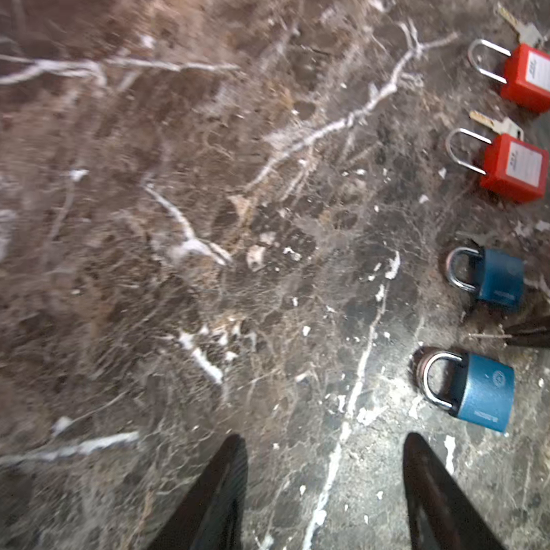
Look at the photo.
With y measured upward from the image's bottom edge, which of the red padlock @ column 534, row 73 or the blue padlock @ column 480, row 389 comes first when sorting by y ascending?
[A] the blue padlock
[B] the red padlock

A

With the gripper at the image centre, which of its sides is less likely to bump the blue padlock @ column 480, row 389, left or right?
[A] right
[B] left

B

